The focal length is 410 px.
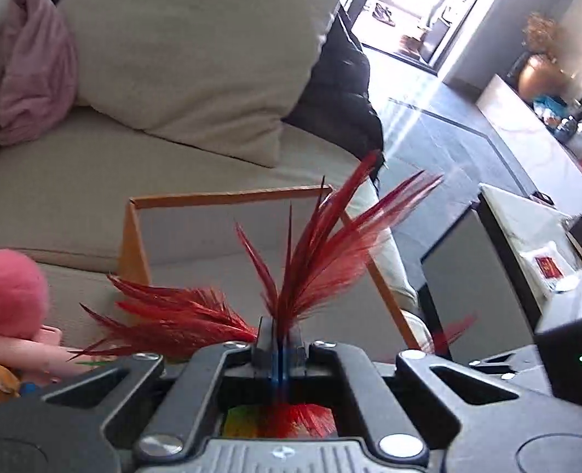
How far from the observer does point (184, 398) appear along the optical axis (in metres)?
0.074

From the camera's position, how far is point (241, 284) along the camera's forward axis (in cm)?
44.4

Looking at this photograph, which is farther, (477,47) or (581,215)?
(477,47)

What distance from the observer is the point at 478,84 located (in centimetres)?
233.3

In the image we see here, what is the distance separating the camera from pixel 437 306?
3.233ft

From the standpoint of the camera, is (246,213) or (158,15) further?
(158,15)

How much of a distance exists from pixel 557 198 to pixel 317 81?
1.676 meters

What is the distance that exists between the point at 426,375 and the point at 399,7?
9.389 ft

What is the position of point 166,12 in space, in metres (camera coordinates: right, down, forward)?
(-0.175, -0.315, 0.492)

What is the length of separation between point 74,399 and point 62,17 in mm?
579

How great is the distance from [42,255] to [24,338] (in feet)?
0.375

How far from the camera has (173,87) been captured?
1.698ft

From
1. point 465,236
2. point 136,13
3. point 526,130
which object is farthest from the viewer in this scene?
point 526,130

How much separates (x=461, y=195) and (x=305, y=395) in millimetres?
1683

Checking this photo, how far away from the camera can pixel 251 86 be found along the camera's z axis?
0.561 metres

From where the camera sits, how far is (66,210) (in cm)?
41.9

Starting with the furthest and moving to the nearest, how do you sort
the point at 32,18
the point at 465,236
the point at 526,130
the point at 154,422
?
the point at 526,130
the point at 465,236
the point at 32,18
the point at 154,422

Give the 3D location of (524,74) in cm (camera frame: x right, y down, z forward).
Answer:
(137.6, -94.6, 196.4)

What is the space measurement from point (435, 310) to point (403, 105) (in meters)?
1.287

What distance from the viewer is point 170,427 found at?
64 mm

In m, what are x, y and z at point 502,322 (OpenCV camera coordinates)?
(0.442, 0.180, 0.756)

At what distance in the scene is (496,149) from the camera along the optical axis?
81.35 inches
